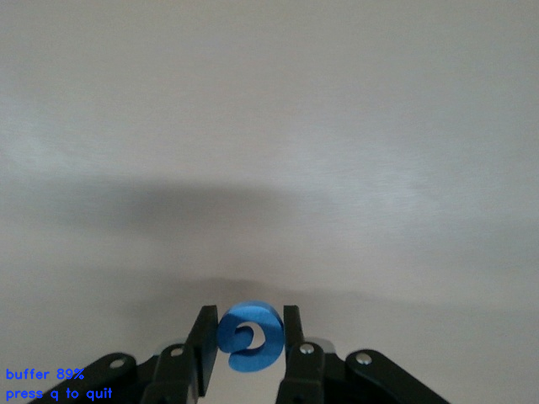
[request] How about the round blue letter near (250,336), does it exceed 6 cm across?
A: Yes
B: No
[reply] B: No
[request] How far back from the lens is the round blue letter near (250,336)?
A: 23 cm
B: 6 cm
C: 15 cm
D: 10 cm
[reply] C: 15 cm
